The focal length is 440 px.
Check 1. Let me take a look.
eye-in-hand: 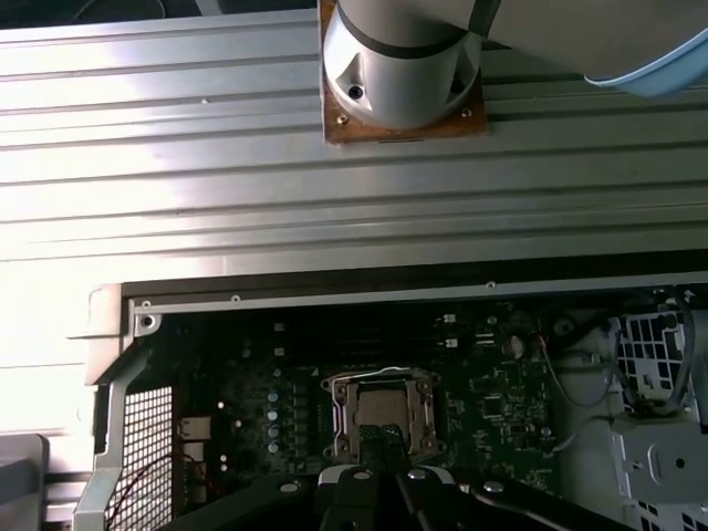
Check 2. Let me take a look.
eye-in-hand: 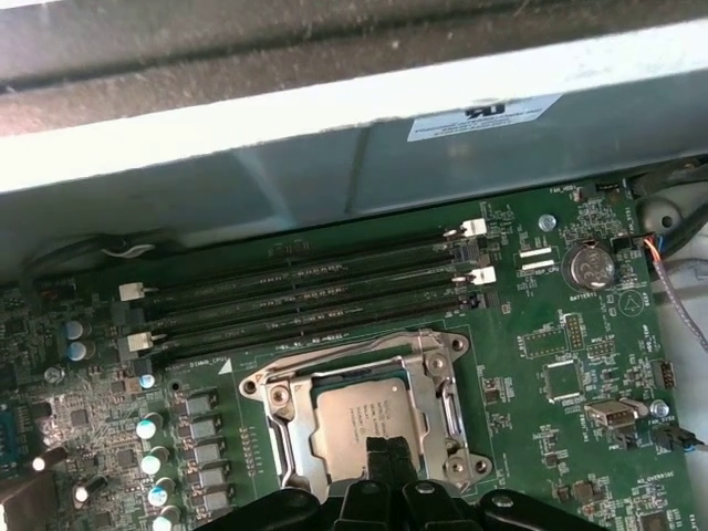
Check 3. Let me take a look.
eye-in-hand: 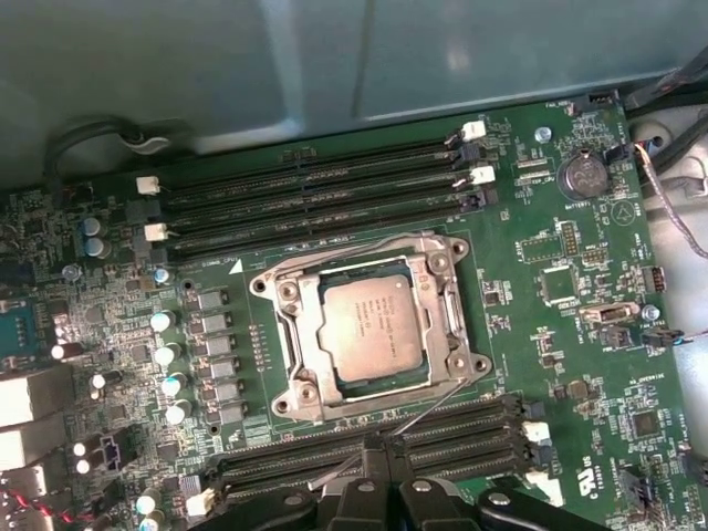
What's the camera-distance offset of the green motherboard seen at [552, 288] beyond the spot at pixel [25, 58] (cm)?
9.2
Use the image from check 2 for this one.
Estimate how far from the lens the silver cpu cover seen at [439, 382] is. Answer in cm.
19.2
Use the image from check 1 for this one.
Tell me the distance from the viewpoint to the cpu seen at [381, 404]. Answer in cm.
36.2
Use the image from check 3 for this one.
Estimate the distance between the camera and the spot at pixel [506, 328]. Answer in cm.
20.7
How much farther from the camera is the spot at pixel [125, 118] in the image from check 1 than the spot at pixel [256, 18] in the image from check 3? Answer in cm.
32.9
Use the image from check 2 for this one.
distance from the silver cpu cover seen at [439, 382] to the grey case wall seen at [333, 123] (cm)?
16.3
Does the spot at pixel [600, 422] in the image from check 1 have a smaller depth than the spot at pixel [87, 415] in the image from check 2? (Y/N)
N.
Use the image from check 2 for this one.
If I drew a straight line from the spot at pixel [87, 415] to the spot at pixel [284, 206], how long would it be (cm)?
13.1
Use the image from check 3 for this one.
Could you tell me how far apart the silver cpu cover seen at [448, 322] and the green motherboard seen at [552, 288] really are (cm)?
5.5
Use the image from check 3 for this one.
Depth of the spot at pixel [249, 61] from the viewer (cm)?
14.0
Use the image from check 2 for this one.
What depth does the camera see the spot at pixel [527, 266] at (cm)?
20.0
